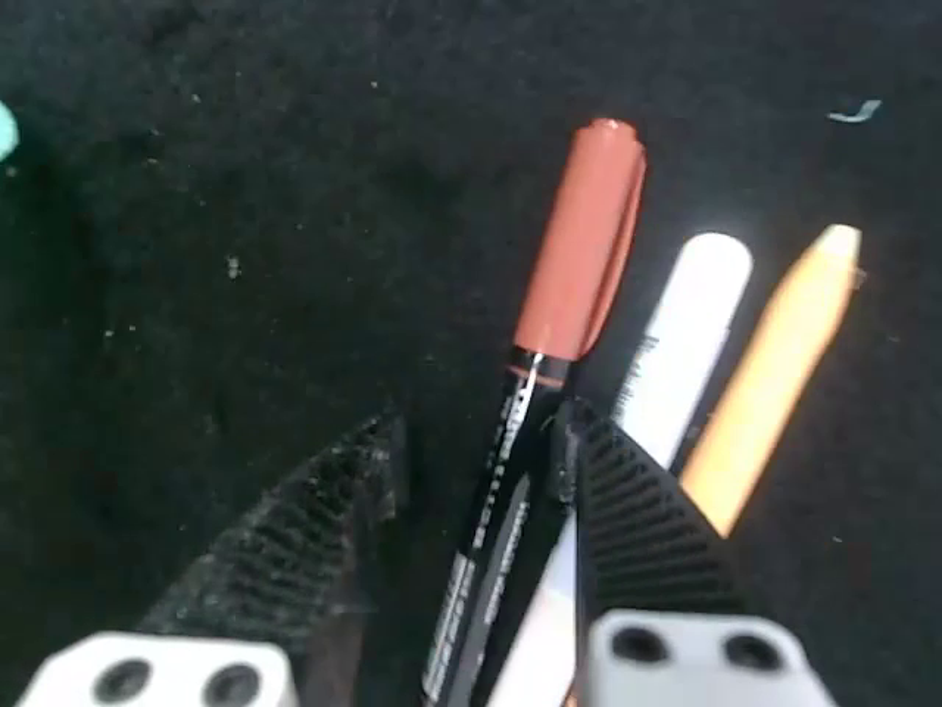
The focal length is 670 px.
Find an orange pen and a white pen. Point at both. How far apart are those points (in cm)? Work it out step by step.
Orange pen: at (773, 368), depth ~ 12.5 cm
White pen: at (680, 332), depth ~ 12.2 cm
Offset in the image plane ~ 1.9 cm
Depth offset = 12.5 - 12.2 = 0.3 cm
Total distance = sqrt(offset in the image plane**2 + depth offset**2) = sqrt(1.9**2 + 0.3**2) = 1.9 cm
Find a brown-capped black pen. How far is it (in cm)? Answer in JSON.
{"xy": [567, 280], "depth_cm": 11.5}
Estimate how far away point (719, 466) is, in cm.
12.7
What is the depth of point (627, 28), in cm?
11.9
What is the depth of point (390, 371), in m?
0.12
